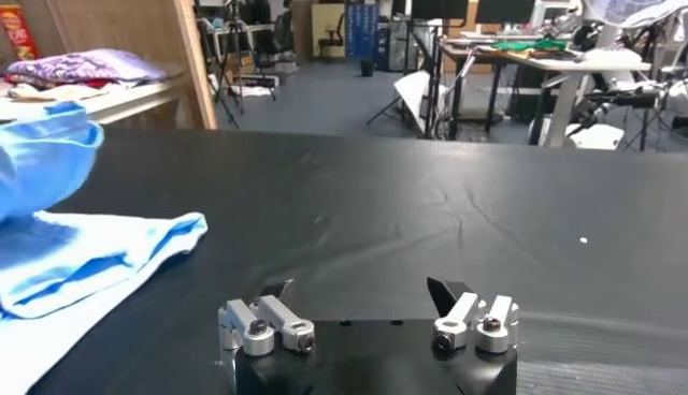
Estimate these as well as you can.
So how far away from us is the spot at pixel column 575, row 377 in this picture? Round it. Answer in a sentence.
The camera sees the spot at pixel column 575, row 377 at a depth of 20cm.
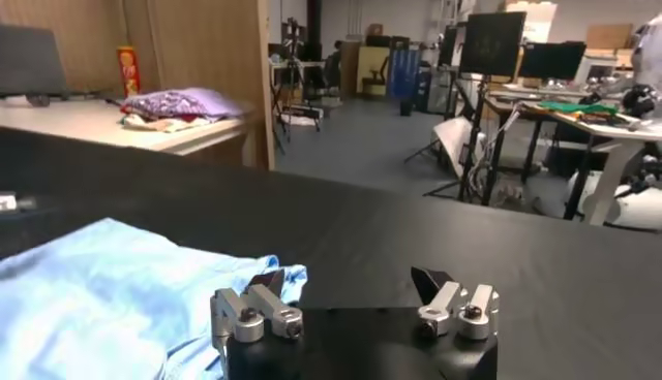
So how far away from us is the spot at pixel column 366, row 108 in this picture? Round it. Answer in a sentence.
The camera sees the spot at pixel column 366, row 108 at a depth of 608cm.
